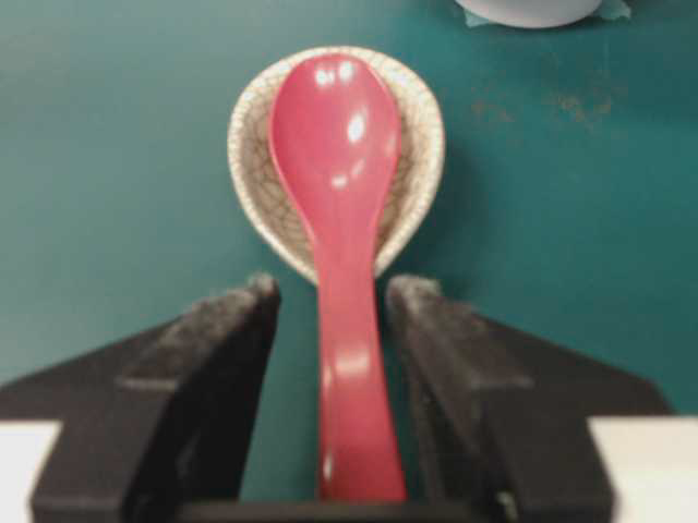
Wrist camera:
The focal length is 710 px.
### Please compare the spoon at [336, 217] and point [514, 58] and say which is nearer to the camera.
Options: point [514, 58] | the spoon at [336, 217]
the spoon at [336, 217]

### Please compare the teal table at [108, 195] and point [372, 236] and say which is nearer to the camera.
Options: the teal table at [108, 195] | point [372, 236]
point [372, 236]

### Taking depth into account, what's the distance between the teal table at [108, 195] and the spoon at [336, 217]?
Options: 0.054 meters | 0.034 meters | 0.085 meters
0.085 meters

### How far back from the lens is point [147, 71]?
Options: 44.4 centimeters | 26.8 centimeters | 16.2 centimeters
26.8 centimeters

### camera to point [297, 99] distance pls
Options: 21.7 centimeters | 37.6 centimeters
21.7 centimeters

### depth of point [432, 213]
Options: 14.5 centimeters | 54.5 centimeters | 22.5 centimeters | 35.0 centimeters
22.5 centimeters

